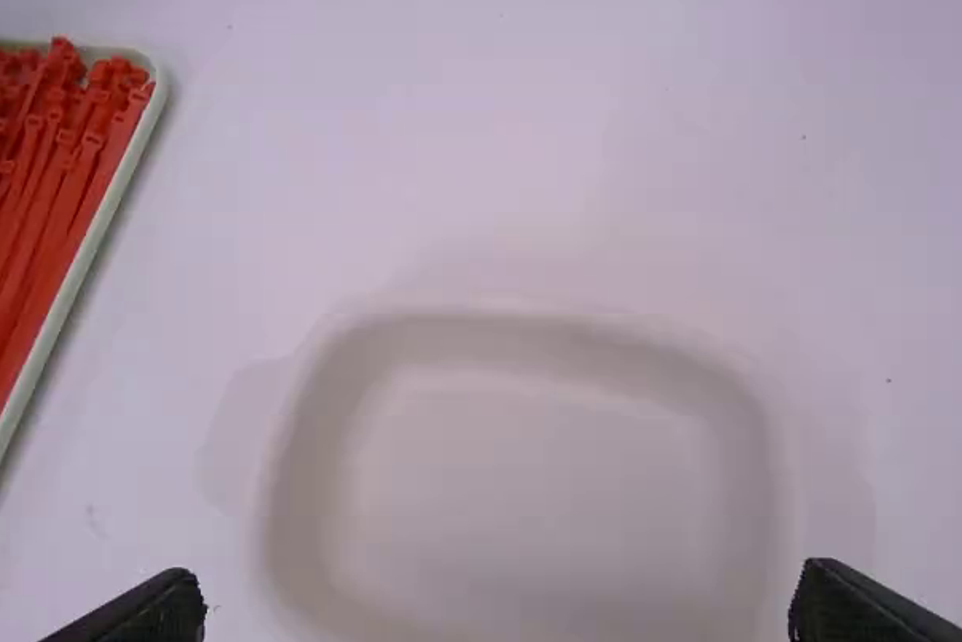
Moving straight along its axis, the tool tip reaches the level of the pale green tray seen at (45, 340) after 8.0 in.
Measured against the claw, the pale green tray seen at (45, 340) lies left.
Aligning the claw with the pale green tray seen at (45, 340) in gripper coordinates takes 8.6 in to the left and 1.7 in down.
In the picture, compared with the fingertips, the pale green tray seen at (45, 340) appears higher.
